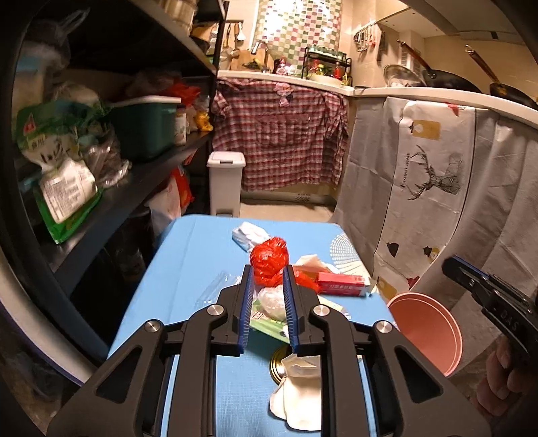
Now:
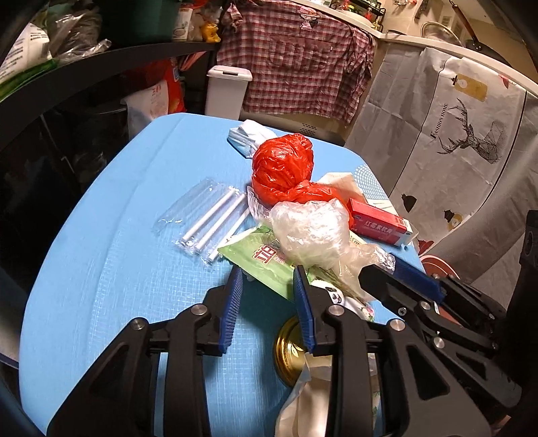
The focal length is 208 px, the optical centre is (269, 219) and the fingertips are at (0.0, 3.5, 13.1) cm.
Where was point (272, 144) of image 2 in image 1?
[259, 249]
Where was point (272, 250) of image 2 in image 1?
[261, 313]
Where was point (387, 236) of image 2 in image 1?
[350, 291]
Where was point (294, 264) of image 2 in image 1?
[274, 318]
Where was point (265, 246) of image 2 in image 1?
[258, 312]
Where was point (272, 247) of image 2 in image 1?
[261, 311]
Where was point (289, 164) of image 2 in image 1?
[270, 261]
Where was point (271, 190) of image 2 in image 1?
[261, 278]
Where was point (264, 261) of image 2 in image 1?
[257, 319]
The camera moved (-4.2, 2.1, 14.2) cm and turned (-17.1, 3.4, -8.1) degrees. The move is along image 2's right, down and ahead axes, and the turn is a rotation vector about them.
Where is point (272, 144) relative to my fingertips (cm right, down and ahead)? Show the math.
In image 1: (259, 249)
Lens distortion: too large to triangulate
Depth by eye ~ 21.1 cm
Right of the camera ~ 0.3 cm
Down from the camera ~ -8.0 cm
From the fingertips = (right, down, depth) - fingertips = (0.3, -8.0, 21.1) - (0.0, 3.5, 13.1) = (0.3, -11.5, 8.0) cm
Is that point where the fingertips would close? no
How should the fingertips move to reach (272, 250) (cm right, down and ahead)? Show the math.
In image 1: (261, 313)
Lens distortion: too large to triangulate
Depth by eye ~ 14.2 cm
Right of the camera = (x - centre x) * depth / focal length = (272 - 269) * 14.2 / 208 = 0.2 cm
Down from the camera = (y - centre y) * depth / focal length = (250 - 219) * 14.2 / 208 = 2.1 cm
From the fingertips = (right, down, depth) - fingertips = (0.2, 2.1, 14.2) - (0.0, 3.5, 13.1) = (0.2, -1.4, 1.1) cm
Is that point where the fingertips would close? maybe
